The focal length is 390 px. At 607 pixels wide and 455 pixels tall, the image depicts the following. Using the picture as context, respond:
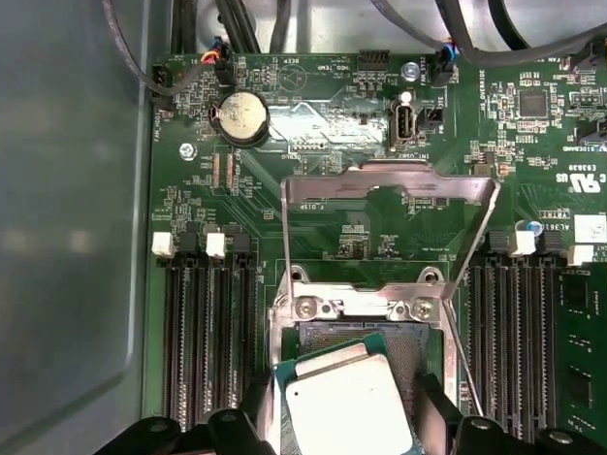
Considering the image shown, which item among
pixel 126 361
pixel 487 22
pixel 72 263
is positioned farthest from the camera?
pixel 487 22

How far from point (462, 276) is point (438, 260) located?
1.2 cm

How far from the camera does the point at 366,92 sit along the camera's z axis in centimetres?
16.6

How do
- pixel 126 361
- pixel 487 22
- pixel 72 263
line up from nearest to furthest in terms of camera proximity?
1. pixel 72 263
2. pixel 126 361
3. pixel 487 22

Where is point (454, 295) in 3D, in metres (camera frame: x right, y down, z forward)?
(0.062, 0.028, 0.156)

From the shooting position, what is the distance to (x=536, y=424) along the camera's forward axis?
0.149 metres

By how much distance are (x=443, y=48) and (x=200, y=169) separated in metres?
0.107

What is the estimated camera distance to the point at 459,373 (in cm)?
15.3

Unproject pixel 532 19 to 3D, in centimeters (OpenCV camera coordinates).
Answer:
(10.7, -9.7, 18.1)

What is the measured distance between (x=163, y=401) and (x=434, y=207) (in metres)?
0.137

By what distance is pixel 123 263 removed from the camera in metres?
0.147

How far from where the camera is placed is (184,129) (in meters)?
0.166

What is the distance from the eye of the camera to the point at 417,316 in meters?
0.151

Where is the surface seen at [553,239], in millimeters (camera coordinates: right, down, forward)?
(92, 4, 142)

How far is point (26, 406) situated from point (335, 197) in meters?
0.122

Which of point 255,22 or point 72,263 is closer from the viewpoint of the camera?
point 72,263

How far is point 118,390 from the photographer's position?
14.1 cm

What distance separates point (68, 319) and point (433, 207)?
13.9cm

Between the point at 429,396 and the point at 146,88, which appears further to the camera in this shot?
the point at 146,88

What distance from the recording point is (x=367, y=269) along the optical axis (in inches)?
6.25

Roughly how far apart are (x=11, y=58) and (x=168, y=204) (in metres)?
0.079

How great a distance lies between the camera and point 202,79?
6.60 inches
